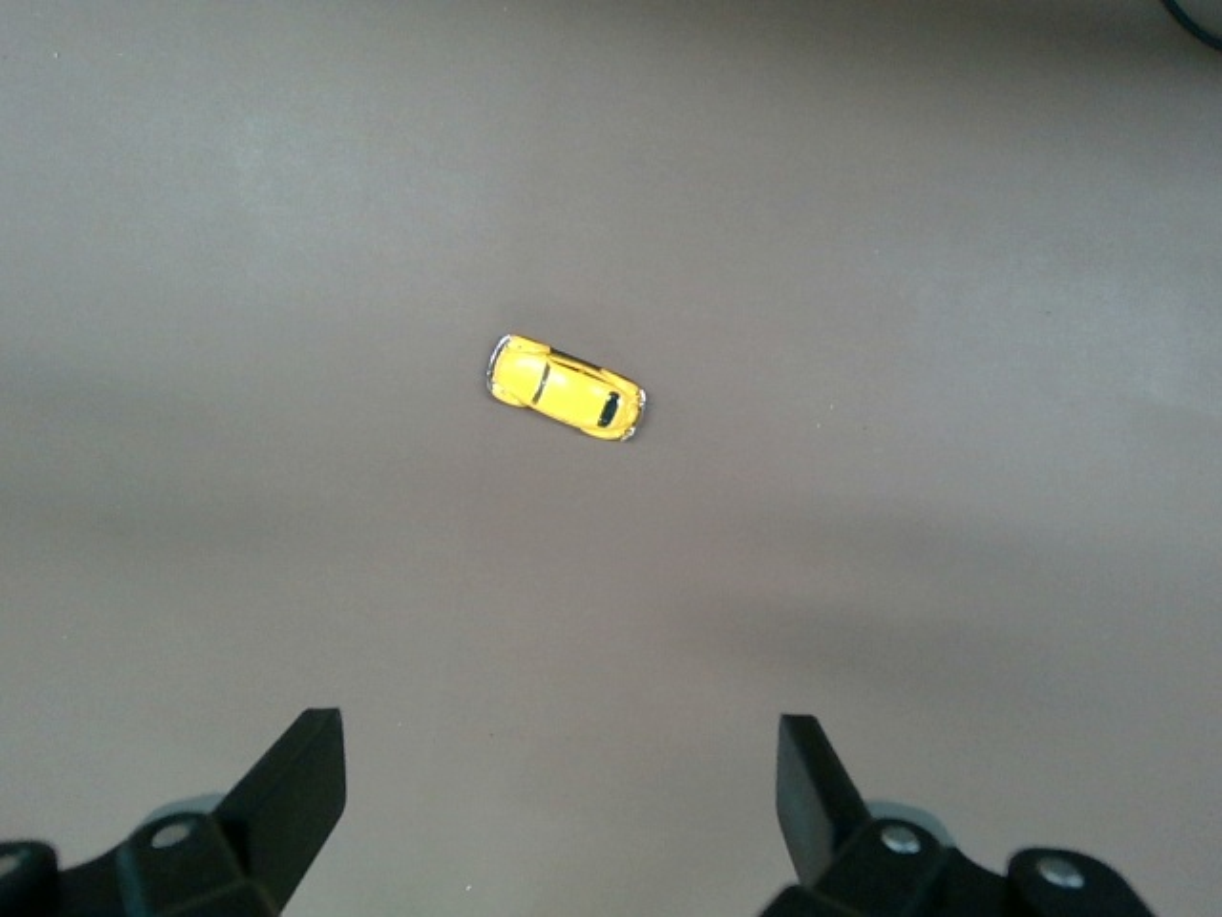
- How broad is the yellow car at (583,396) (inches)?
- Maybe 1.8 in.
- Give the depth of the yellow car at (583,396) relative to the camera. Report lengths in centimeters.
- The camera is 50.8 cm from the yellow car at (583,396).
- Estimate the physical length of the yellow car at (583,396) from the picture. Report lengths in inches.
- I make the yellow car at (583,396) about 4.4 in.
